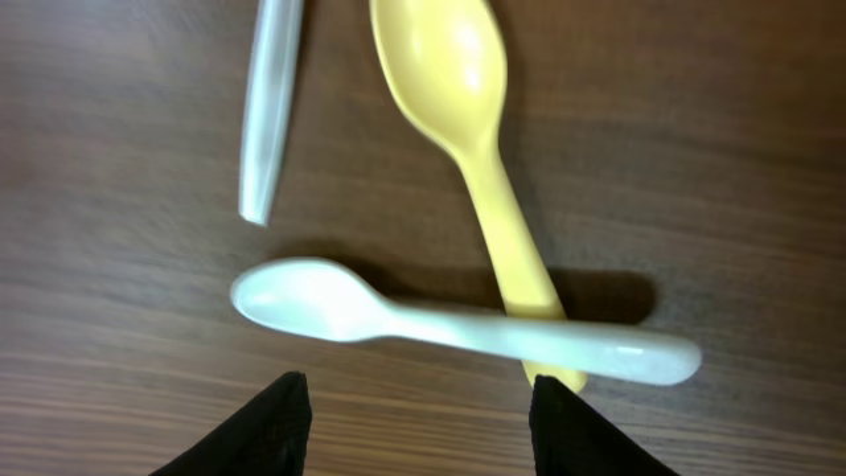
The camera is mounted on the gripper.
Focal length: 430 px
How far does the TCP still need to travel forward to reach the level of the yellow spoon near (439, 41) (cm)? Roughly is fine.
6
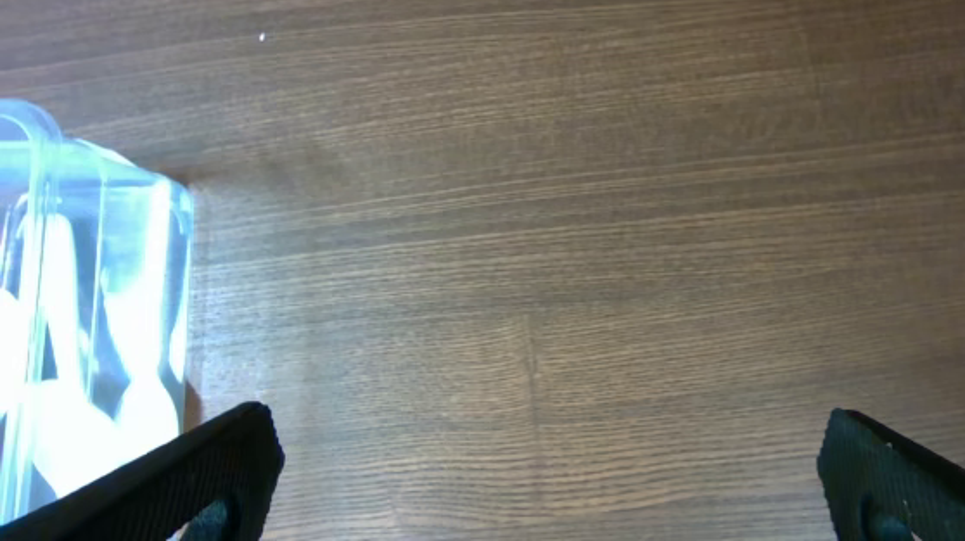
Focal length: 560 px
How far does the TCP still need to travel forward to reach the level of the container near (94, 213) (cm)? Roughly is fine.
21
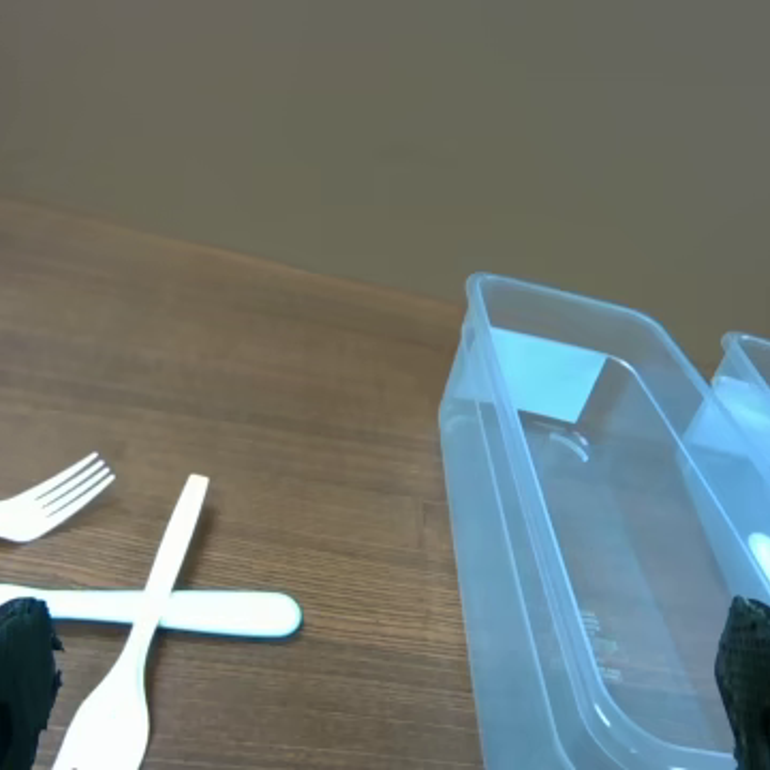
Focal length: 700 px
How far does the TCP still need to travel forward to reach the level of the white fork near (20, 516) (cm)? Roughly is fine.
18
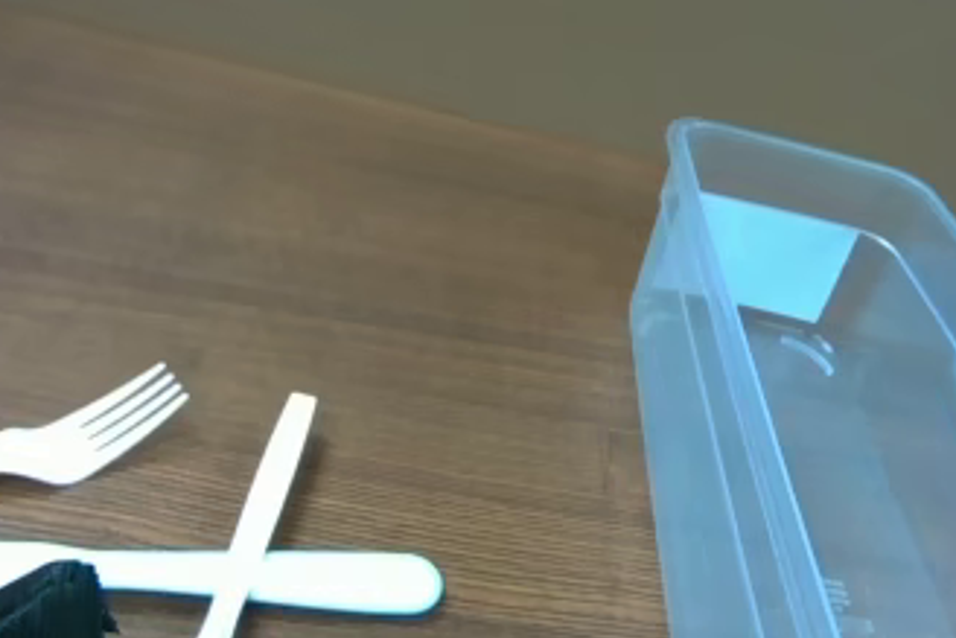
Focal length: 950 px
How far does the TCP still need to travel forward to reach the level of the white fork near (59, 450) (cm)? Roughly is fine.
18
